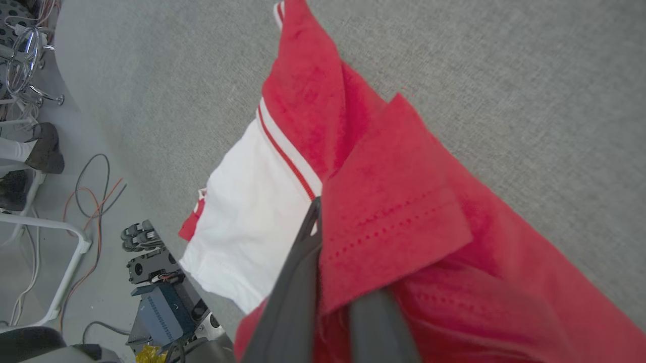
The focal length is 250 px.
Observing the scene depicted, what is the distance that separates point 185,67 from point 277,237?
165 mm

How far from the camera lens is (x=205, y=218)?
0.17 m

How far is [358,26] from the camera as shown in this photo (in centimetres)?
14.5

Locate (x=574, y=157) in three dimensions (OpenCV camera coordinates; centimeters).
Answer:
(11.2, -1.0, 10.5)

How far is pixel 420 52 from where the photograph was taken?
0.431 ft

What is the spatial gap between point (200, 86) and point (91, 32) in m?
0.22

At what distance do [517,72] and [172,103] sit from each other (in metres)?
0.24

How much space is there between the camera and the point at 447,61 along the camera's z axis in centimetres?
12.6

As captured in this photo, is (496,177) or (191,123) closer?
(496,177)

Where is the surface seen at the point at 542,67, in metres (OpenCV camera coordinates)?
(0.103, -0.053, 0.111)

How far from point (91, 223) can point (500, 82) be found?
53.77 inches

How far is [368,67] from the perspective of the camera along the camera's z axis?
0.465ft

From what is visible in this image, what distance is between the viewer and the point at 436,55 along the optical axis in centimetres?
12.8

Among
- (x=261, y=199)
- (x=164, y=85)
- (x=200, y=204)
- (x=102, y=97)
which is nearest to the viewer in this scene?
(x=261, y=199)

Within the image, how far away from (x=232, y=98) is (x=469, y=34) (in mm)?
152

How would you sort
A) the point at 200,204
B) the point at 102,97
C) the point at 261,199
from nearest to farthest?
the point at 261,199
the point at 200,204
the point at 102,97

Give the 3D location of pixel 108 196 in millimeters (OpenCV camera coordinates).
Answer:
(-828, 64, 949)

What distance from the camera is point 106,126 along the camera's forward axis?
26.8 cm

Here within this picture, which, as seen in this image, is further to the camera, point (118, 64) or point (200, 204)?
point (118, 64)

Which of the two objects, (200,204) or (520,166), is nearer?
(520,166)

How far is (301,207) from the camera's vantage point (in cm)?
13.7

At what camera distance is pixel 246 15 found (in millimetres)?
177

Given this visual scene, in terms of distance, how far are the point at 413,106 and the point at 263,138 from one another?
0.09 metres
